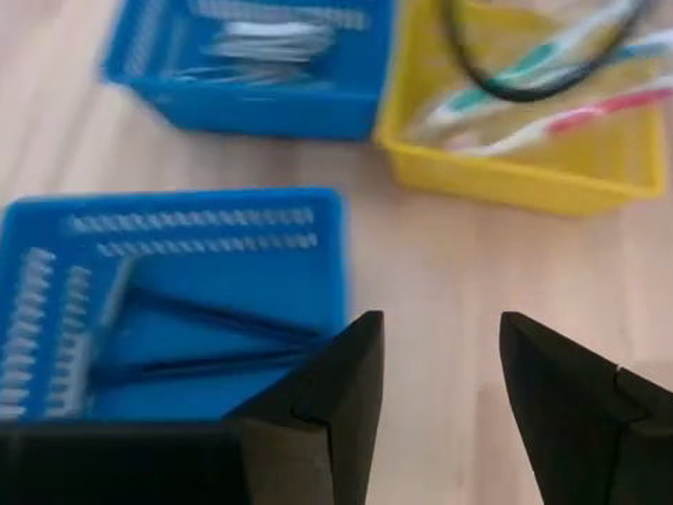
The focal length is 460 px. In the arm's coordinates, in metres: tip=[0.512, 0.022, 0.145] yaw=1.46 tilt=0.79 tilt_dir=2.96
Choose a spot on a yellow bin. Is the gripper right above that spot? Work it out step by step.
Yellow bin: pixel (513, 177)
Going straight down, the gripper lands at: (404, 408)
Error right in the image ≈ 0.057 m
Error up in the image ≈ 0.115 m
Image right, in the arm's axes = (cos(yaw), sin(yaw)) = (cos(1.46), sin(1.46)) = (0.111, 0.994)
Image up, in the arm's axes = (-sin(yaw), cos(yaw)) = (-0.994, 0.111)
Move = error right · image right + error up · image up = 0.057 · (0.111, 0.994) + 0.115 · (-0.994, 0.111) = (-0.108, 0.069) m
Target = tip + move = (0.512, 0.022) + (-0.108, 0.069) = (0.404, 0.091) m
Length of the move = √((-0.108)² + 0.069²) = 0.128 m
Lined up (within 0.02 m)? 0.128 ≥ 0.02, so no
